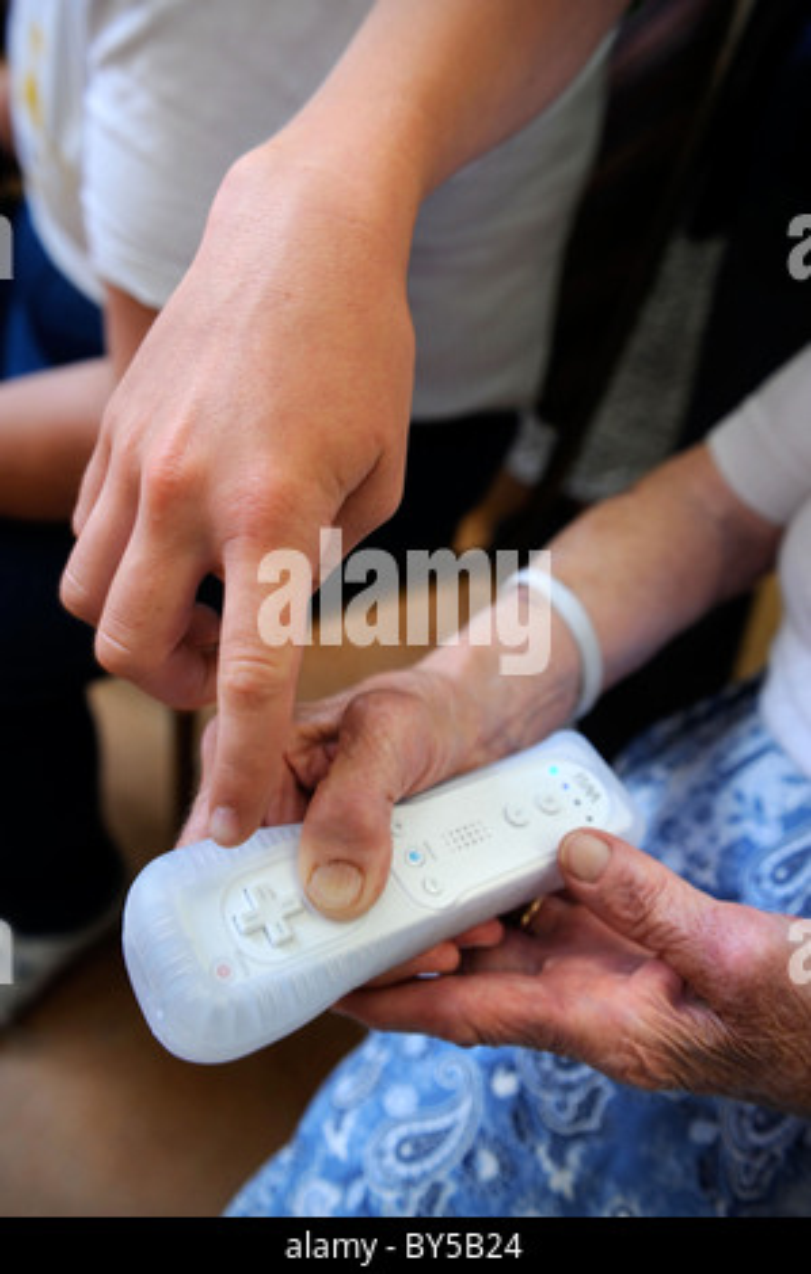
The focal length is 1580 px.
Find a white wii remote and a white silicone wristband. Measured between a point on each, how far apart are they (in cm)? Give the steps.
White wii remote: pixel (305, 960), depth ≈ 43.6 cm
White silicone wristband: pixel (576, 630), depth ≈ 56.1 cm
Gap in the image plane ≈ 12.8 cm
Depth gap = 56.1 - 43.6 = 12.5 cm
Total distance = √(gap in the image plane² + depth gap²) = √(12.8² + 12.5²) = 17.9 cm
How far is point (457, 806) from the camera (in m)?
0.487
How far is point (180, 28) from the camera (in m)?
0.523
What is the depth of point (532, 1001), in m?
0.481
